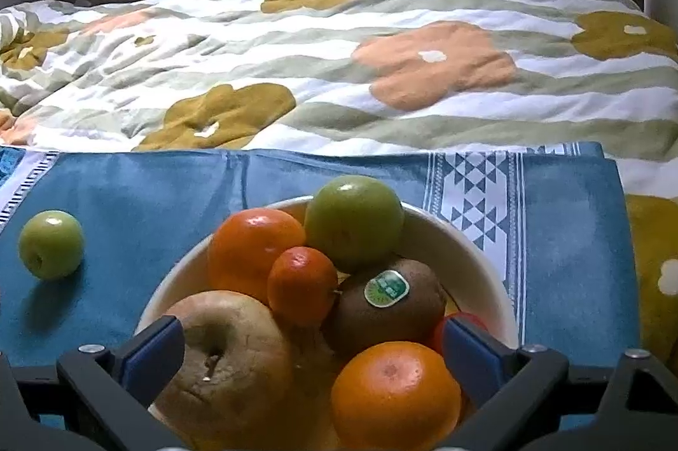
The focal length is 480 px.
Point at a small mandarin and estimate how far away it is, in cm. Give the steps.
Position in the image: (302, 284)
Opposite edges: (299, 327), (306, 246)
Size in pixels = sqrt((306 - 299)**2 + (327 - 246)**2) = 81 px
Actual size ~ 3.9 cm
Depth = focal length * actual size / size in pixels = 480 * 3.9 / 81 = 23.1 cm
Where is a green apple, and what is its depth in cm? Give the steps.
Position in the image: (355, 221)
Opposite edges: (317, 191), (396, 252)
Size in pixels = sqrt((396 - 317)**2 + (252 - 191)**2) = 100 px
Actual size ~ 5.3 cm
Depth = focal length * actual size / size in pixels = 480 * 5.3 / 100 = 25.4 cm
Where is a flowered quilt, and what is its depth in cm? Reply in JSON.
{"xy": [367, 75], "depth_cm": 77.6}
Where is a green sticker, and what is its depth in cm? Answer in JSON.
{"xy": [386, 288], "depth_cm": 22.7}
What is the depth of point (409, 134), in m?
0.676
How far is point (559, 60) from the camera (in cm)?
70.9
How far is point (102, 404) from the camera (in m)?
0.070
